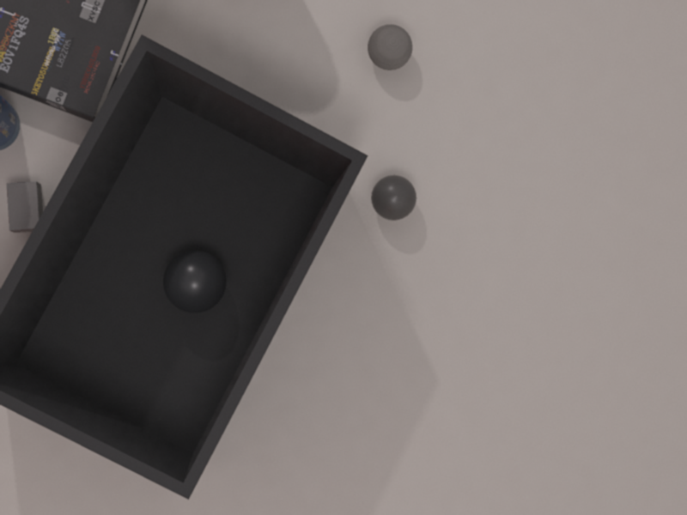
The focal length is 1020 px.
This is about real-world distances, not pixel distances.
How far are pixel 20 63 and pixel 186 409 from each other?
0.348 meters

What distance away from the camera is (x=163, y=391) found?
0.939m

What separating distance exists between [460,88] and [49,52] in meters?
0.387

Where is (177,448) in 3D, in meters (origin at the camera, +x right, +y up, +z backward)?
(-0.151, -0.174, -0.923)

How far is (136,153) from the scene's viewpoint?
94.9 cm

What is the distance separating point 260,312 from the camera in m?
0.953

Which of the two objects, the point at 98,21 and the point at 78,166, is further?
the point at 98,21

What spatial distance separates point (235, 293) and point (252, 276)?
0.074 ft

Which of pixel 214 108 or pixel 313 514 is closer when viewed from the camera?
pixel 214 108

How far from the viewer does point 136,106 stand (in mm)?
864

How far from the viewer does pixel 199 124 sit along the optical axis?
95.7cm

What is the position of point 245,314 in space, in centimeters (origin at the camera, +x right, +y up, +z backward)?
(-9.2, -5.3, -95.1)

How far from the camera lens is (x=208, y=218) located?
37.52 inches

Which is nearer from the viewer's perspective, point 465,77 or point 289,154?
point 289,154

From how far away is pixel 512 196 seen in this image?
98.8 cm

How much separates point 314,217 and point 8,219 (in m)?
0.283

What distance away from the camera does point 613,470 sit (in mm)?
982
